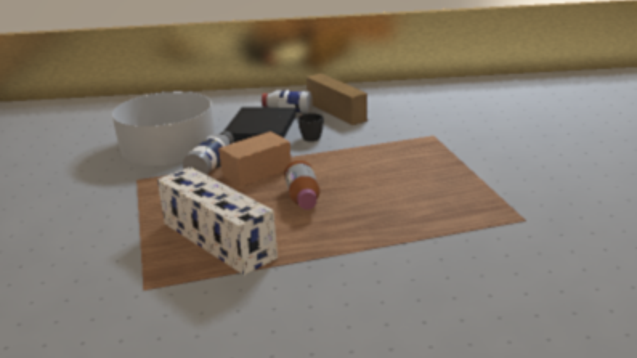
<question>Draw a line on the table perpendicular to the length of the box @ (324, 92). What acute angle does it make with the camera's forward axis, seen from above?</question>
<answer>57°</answer>
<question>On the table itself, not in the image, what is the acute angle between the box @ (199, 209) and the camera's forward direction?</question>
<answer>41°</answer>
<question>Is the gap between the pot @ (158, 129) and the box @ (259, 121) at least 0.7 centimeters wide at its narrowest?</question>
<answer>yes</answer>
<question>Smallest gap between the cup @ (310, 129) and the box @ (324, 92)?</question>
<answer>7.6 centimeters</answer>
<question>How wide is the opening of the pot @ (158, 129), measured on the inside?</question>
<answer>18.7 centimeters</answer>
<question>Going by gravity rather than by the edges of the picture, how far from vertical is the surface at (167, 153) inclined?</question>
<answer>4°</answer>
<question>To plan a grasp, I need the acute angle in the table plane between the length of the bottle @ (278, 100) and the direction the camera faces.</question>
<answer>73°</answer>
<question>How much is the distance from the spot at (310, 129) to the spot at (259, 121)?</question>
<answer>13.3 centimeters</answer>
